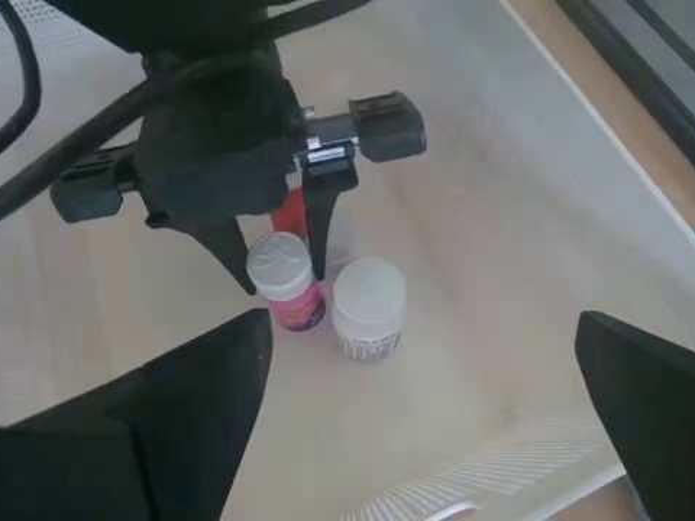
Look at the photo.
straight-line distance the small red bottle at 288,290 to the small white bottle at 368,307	0.048 metres.
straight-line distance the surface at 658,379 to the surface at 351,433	0.289 metres.
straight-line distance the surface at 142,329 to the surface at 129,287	0.039 metres.
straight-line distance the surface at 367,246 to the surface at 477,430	0.169 metres.
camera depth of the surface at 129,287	0.394 metres.
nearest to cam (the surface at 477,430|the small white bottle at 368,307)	The small white bottle at 368,307.
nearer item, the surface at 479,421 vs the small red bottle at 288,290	The small red bottle at 288,290.
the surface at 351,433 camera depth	0.338 metres.
